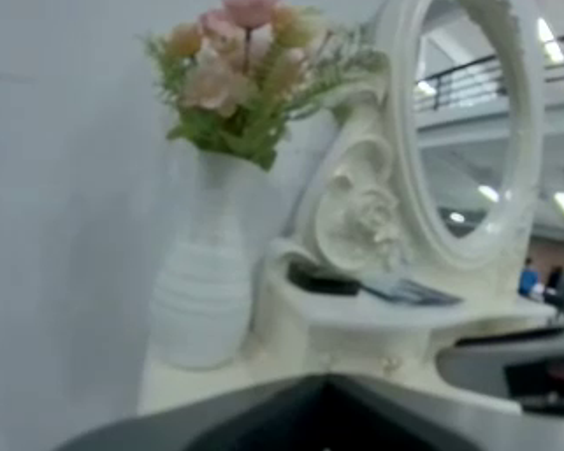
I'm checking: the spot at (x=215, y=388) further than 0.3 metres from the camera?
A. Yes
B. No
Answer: B.
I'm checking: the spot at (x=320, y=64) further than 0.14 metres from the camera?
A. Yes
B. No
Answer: A.
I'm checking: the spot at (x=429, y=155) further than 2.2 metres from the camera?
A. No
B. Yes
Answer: B.
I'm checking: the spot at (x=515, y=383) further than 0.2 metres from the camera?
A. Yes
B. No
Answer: B.
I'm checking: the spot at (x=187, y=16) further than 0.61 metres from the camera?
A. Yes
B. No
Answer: B.
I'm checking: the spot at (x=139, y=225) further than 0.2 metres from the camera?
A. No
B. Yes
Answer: B.
